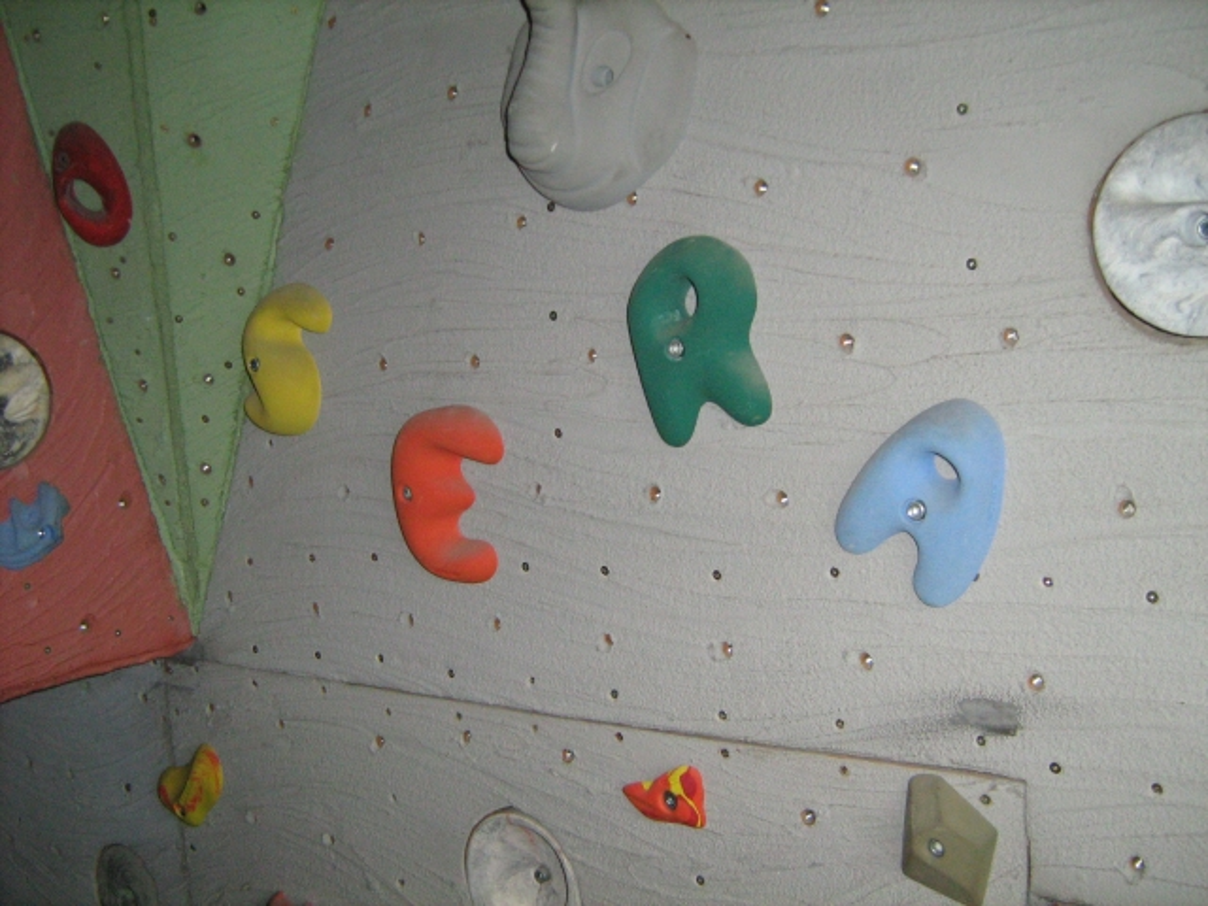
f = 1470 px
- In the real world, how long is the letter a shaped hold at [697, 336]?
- roughly 19 cm
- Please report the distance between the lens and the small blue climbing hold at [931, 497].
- roughly 131 cm
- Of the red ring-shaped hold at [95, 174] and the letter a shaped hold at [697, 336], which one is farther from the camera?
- the red ring-shaped hold
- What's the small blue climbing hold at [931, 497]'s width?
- roughly 13 cm
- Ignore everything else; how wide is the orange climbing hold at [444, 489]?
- roughly 12 cm
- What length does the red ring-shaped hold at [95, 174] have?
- roughly 15 cm
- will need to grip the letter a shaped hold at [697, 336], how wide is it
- roughly 11 cm
